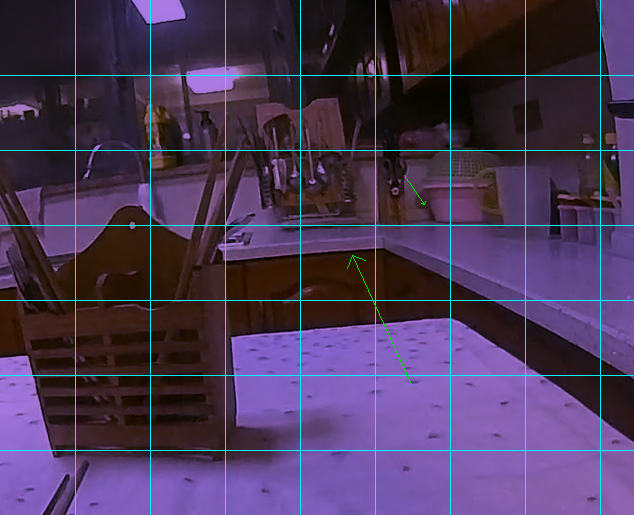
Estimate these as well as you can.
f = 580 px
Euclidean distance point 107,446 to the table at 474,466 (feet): 0.9
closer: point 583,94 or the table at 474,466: table at 474,466
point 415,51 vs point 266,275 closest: point 266,275
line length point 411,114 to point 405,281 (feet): 3.4
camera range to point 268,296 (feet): 4.7
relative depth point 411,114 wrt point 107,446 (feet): 5.6
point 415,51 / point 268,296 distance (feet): 3.2
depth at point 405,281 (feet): 4.1
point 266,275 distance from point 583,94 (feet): 3.1
